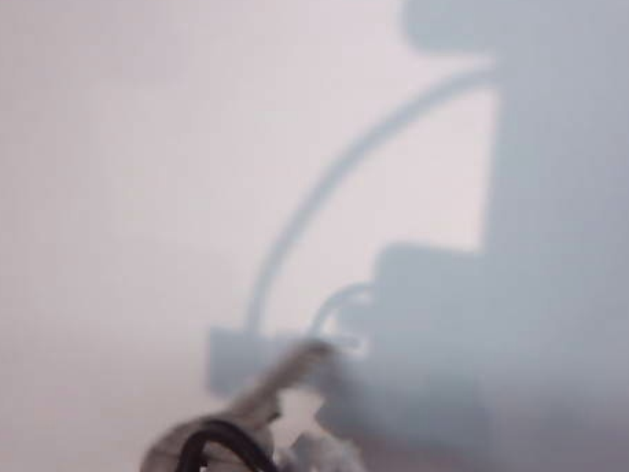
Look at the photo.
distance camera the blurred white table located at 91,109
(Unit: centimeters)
approx. 17.6 cm
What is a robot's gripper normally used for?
It is used for grasping, holding and moving objects.
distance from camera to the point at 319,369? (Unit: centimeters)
approx. 15.5 cm
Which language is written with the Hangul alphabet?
Korean is written with the Hangul alphabet.
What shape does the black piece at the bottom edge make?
A curved arch
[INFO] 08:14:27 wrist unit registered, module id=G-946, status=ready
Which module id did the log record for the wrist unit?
G-946
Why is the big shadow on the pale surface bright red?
The shadow isn't red; it's a soft bluish grey.
